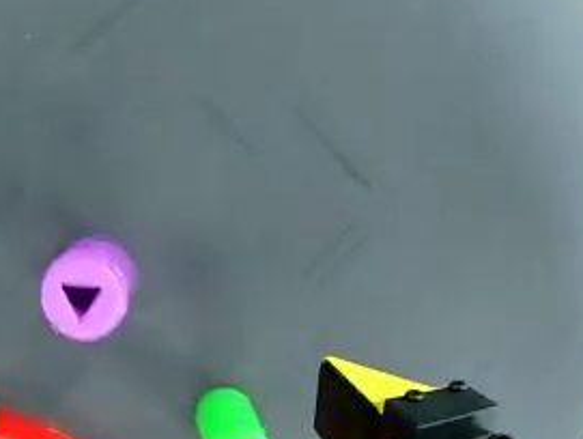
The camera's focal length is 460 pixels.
The spot at pixel x=407, y=93 sits deeper in the scene than the spot at pixel x=149, y=285, by 0.04 m.
The depth of the spot at pixel x=487, y=313 is 0.27 m.
The range from the camera to the spot at pixel x=278, y=158 is 0.22 m.
From the viewpoint of this photo, the spot at pixel x=151, y=224 is 0.20 m away.
From the spot at pixel x=487, y=313 to the spot at pixel x=407, y=93 it is 0.14 m.
